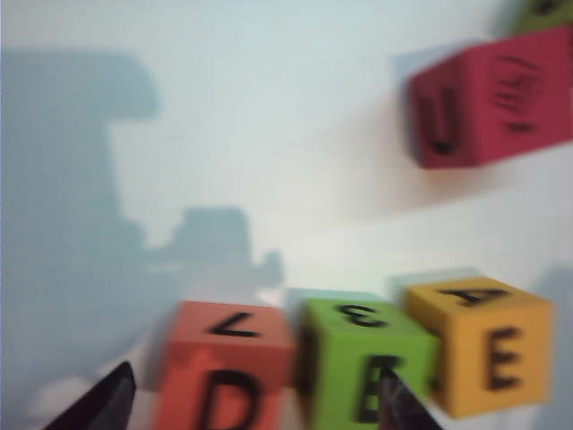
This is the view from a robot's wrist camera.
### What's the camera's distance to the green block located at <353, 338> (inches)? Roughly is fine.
7

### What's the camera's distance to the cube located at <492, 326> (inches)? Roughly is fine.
7

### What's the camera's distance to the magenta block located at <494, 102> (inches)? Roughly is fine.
7

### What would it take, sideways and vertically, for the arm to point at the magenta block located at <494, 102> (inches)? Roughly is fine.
right: 4 / up: 2

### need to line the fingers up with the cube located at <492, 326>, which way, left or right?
right

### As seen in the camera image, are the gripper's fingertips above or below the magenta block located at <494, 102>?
below

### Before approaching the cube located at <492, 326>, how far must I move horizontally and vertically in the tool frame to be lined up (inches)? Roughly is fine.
right: 4 / down: 2

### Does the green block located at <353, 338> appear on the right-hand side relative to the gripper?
yep

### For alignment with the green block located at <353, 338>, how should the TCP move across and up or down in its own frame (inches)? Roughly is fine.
right: 1 / down: 2

